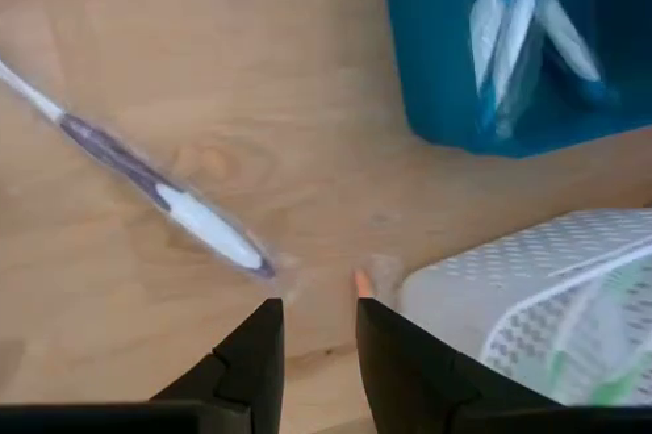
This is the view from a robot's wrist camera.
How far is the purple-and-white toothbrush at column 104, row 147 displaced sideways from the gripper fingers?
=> left by 0.084 metres
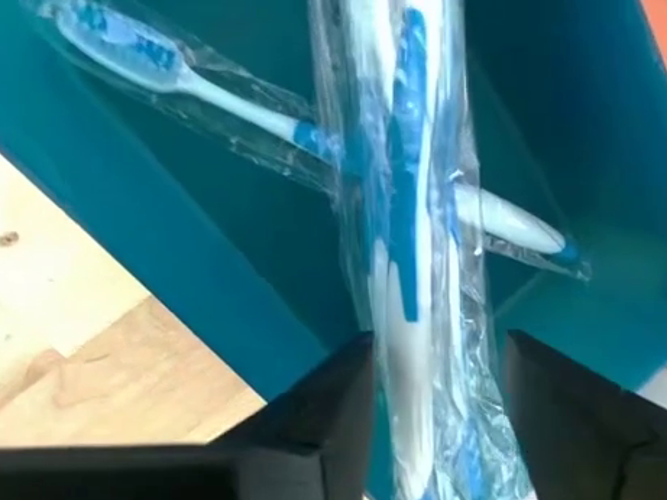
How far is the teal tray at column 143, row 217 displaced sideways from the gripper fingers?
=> left by 0.069 metres
